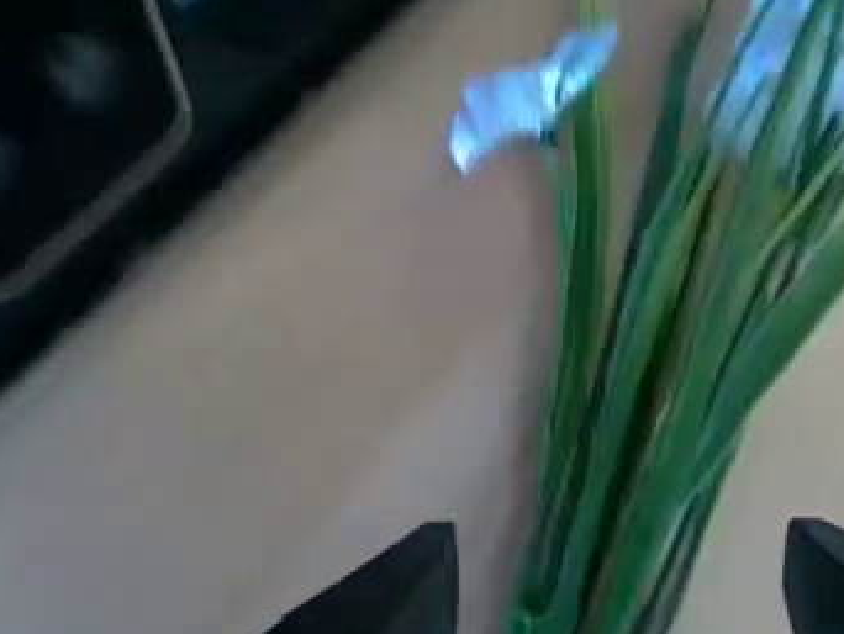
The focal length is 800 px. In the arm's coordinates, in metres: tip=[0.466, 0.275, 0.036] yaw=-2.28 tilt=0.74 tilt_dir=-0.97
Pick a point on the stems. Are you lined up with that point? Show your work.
Stems: at (613, 526)
Going straight down, the gripper lands at: (567, 590)
Offset right in the picture ≈ 0.009 m
Offset up in the picture ≈ 0.011 m
Picture right, in the arm's axes = (cos(yaw), sin(yaw)) = (cos(-2.28), sin(-2.28)) = (-0.651, -0.759)
Picture up, in the arm's axes = (-sin(yaw), cos(yaw)) = (0.759, -0.651)
Move = offset right × picture right + offset up × picture up = 0.009 × (-0.651, -0.759) + 0.011 × (0.759, -0.651) = (0.002, -0.014) m
Target = tip + move = (0.466, 0.275) + (0.002, -0.014) = (0.468, 0.261) m
Distance to move = √(0.002² + (-0.014)²) = 0.014 m
Lined up (within 0.02 m)? 0.014 < 0.02, so yes
